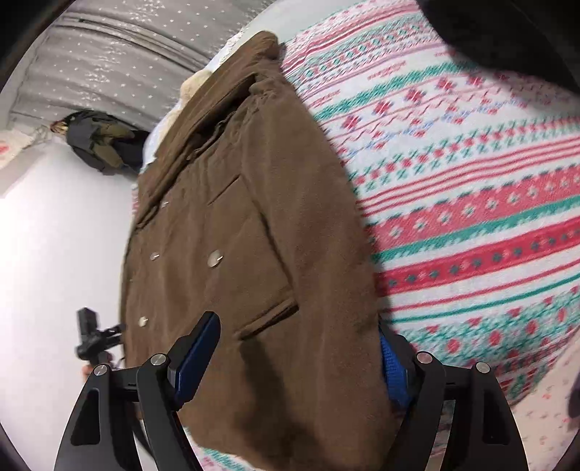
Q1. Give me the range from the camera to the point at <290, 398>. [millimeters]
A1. Approximately 100 mm.

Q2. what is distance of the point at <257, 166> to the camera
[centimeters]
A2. Estimated at 16.8 cm.

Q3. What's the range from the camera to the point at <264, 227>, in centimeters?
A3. About 14.8 cm.

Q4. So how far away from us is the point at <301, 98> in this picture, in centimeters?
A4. The depth is 19.5 cm.

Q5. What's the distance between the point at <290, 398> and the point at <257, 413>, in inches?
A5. Roughly 1.2 in.

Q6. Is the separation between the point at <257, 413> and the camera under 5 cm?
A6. no

